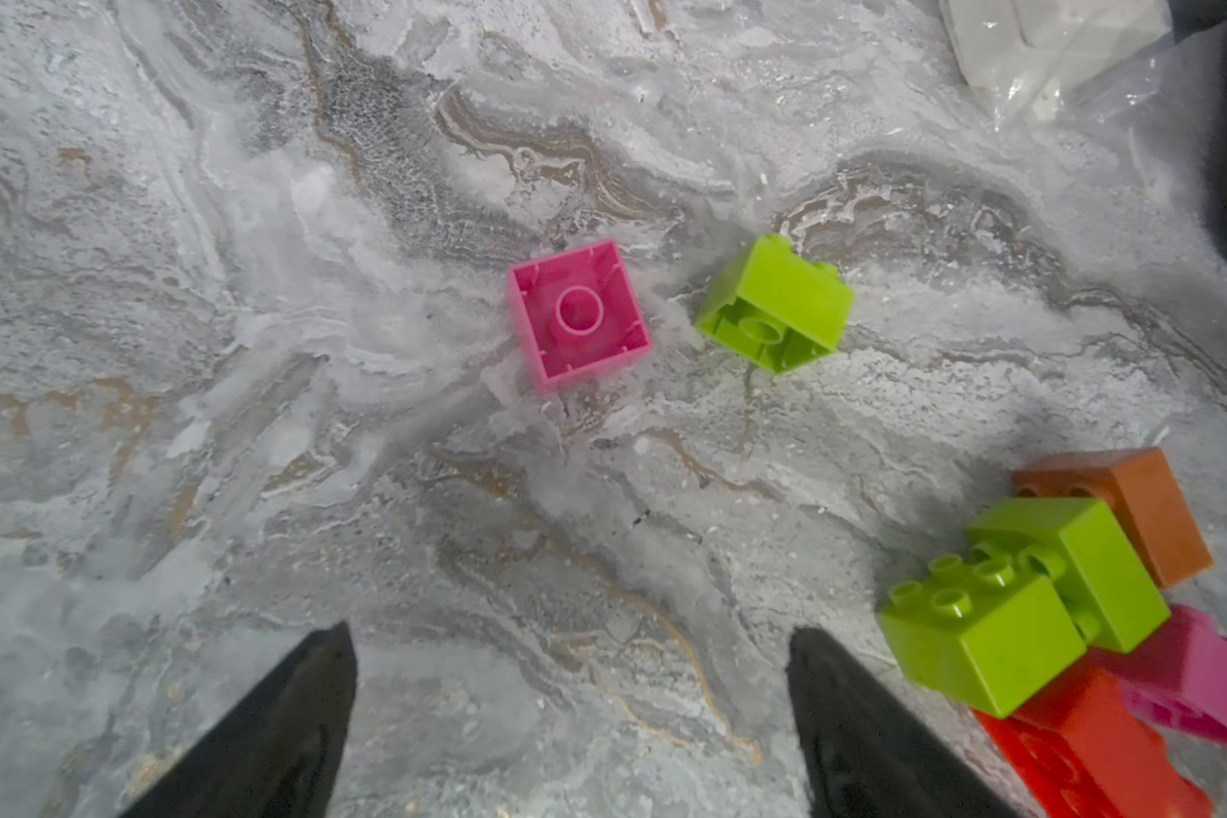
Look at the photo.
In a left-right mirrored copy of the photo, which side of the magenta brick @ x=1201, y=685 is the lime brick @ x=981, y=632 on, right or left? right
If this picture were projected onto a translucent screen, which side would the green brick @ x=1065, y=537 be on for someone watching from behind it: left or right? left
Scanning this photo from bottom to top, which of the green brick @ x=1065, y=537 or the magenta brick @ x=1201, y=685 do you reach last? the green brick
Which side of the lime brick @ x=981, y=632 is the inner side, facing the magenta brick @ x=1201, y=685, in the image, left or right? right
